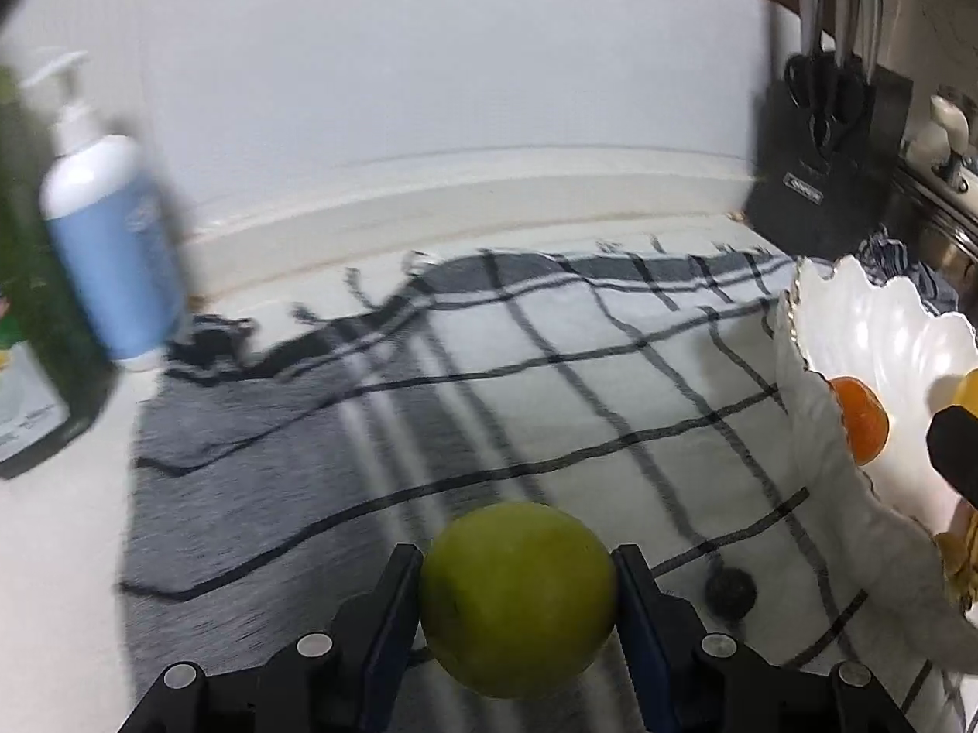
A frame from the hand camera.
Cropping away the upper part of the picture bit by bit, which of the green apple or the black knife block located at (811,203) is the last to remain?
the green apple
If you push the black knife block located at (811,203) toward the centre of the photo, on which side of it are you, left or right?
right
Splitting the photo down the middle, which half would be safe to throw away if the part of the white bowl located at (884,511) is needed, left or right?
left
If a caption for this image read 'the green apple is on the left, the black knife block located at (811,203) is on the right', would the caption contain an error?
no
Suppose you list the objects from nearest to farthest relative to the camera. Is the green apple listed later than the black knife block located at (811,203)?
no
